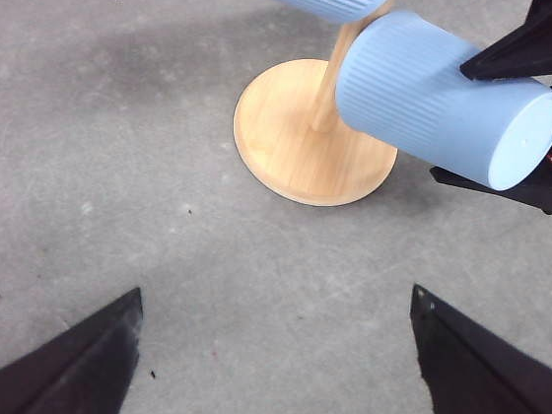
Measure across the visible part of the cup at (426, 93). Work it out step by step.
Real size ~ 12.7 cm
Endpoints: (349, 52), (543, 156)
Size in pixels = sqrt((543 - 349)**2 + (156 - 52)**2) = 220 px
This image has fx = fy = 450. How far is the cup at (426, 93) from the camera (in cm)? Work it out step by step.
Distance from the camera = focal length * real size / size in pixels = 450 * 12.7 / 220 = 26.0 cm
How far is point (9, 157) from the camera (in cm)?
36.9
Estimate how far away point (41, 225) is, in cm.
34.9
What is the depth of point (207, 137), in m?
0.402
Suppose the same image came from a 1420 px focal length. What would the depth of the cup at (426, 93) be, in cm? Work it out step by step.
Distance from the camera = focal length * real size / size in pixels = 1420 * 12.7 / 220 = 82.0 cm
